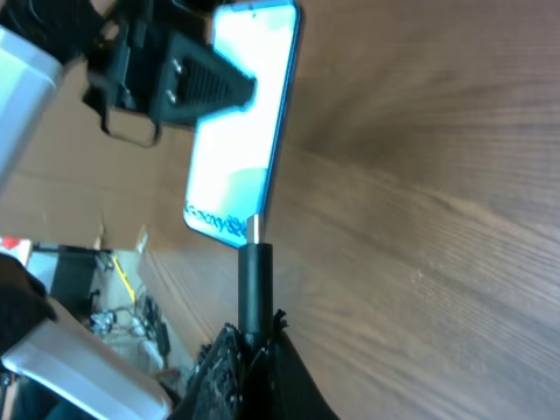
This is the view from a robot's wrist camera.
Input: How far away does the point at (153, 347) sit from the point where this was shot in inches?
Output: 32.0
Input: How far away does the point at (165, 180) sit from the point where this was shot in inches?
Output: 35.6
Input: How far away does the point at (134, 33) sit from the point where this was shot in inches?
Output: 10.0
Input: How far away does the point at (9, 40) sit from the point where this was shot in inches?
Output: 10.3
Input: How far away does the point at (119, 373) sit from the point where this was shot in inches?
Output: 15.3
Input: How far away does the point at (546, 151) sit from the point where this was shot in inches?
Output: 12.8
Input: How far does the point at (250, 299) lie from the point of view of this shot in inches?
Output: 3.5
